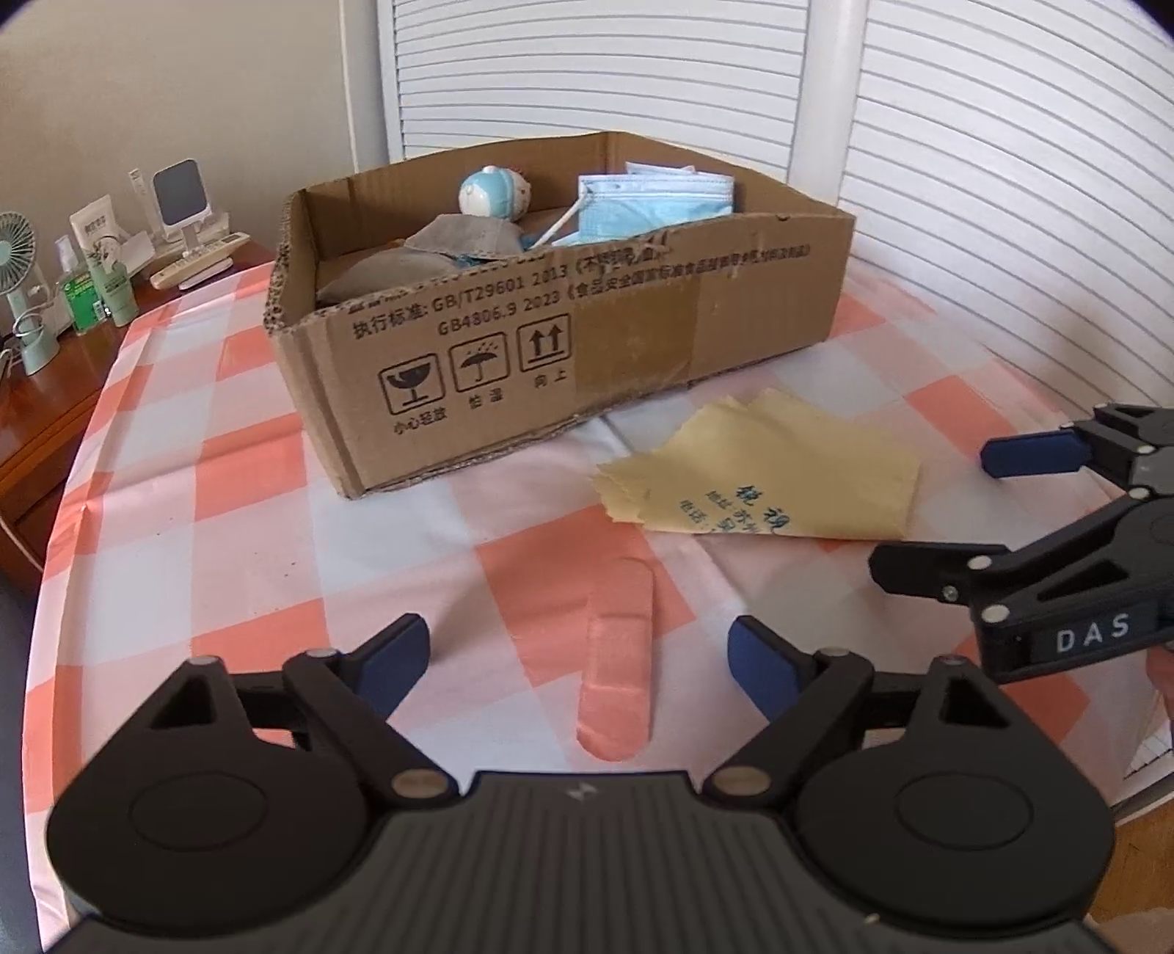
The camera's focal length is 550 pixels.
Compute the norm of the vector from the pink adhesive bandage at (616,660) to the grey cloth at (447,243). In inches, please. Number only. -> 9.5
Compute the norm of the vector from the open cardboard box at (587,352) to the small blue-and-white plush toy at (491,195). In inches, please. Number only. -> 8.0
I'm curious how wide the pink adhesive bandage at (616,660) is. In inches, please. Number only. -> 0.8
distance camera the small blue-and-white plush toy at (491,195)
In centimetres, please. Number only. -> 32.7
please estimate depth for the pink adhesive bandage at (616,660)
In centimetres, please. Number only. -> 15.4
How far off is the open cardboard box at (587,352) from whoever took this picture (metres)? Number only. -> 0.200
